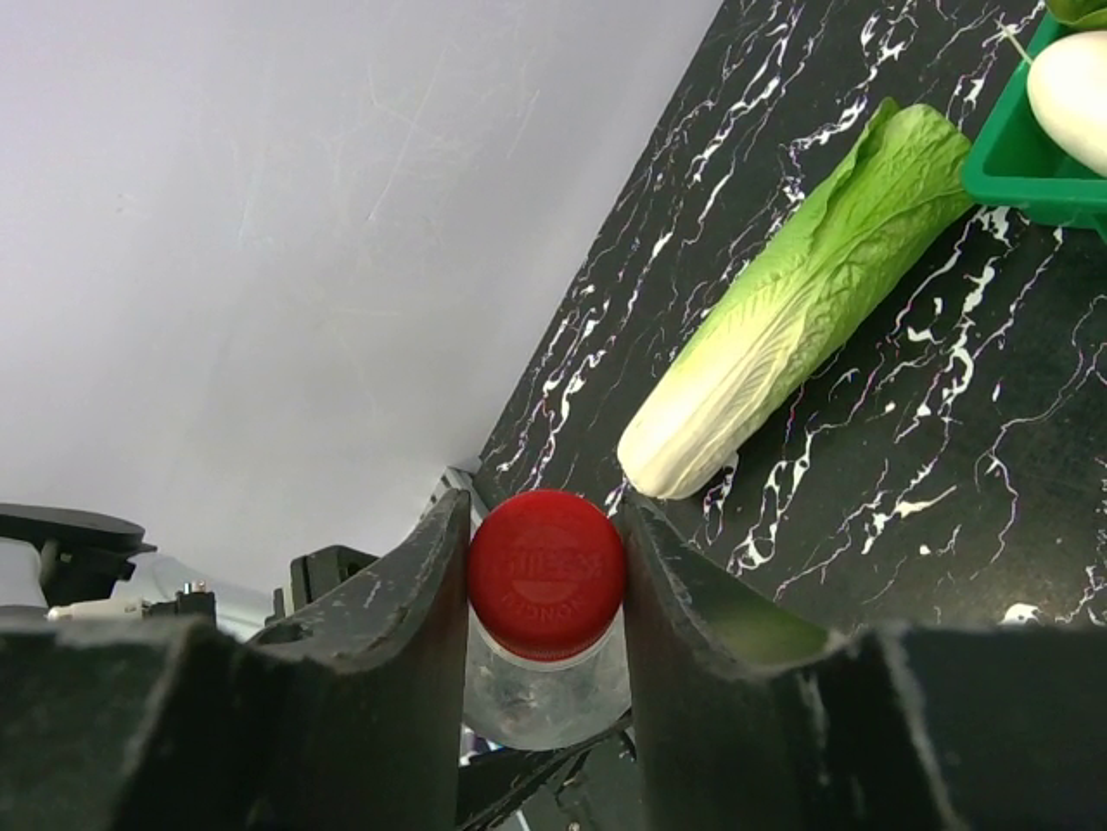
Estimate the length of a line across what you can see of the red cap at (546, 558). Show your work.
Actual size ≈ 3.2 cm
Edge pixels: (546, 490), (546, 660)
Apparent size = 660 − 490 = 170 px
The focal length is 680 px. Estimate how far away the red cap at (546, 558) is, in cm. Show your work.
Depth = focal length × actual size ÷ apparent size = 680 × 3.2 ÷ 170 = 12.8 cm
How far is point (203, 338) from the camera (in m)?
0.663
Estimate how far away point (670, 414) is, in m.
0.464
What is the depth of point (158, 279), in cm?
62.4
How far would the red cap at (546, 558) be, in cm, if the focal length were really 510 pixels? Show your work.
Depth = focal length × actual size ÷ apparent size = 510 × 3.2 ÷ 170 = 9.6 cm
